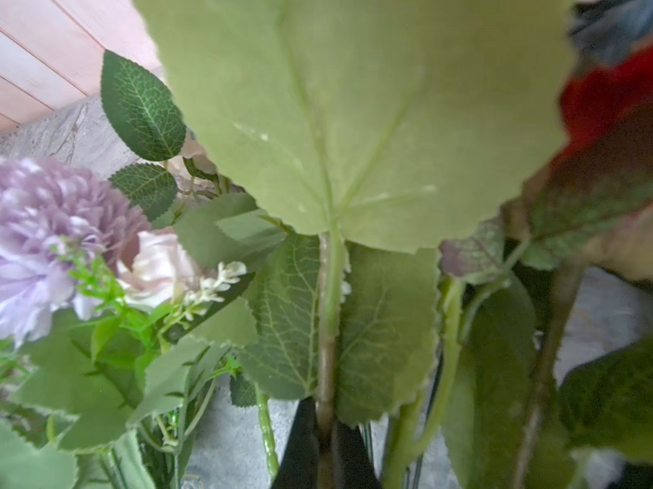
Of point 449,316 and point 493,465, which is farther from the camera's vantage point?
point 493,465

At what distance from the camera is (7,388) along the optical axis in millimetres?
105

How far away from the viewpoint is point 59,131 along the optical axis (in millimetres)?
291

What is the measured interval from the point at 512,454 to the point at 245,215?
0.11 m

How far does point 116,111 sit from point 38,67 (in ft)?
0.97

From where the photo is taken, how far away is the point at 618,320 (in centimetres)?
12.1

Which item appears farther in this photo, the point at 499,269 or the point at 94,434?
the point at 94,434

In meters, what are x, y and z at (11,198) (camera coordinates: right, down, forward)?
(-0.087, -0.012, 0.073)

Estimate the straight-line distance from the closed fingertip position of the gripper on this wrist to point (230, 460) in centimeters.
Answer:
10.5

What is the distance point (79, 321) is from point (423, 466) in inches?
6.01

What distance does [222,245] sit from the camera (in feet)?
0.31

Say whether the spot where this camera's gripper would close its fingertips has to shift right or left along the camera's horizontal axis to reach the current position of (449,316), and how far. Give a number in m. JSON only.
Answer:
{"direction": "right", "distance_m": 0.033}

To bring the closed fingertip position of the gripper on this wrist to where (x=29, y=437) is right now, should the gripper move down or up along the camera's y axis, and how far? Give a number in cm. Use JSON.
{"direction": "down", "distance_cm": 2.1}

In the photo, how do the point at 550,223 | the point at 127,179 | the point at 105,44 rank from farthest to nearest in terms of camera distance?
1. the point at 105,44
2. the point at 127,179
3. the point at 550,223

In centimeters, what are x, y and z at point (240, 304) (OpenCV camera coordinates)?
(-2.8, 1.8, 8.8)

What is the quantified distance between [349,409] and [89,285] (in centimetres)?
8.4

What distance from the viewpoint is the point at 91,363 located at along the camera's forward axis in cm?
9.2

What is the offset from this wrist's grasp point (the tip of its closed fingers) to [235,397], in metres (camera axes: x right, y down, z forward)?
(-0.051, 0.037, 0.068)

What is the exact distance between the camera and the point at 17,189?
0.241ft

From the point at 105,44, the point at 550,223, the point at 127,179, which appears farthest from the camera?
the point at 105,44

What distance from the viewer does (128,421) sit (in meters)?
0.10

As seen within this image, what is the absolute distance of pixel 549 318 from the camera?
0.08m

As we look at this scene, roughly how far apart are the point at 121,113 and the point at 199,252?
0.10 meters

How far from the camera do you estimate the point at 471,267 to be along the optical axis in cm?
6.2

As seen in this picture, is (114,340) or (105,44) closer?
(114,340)

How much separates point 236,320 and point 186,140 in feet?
0.37

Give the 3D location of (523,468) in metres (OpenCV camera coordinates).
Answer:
(0.057, 0.060, 0.081)
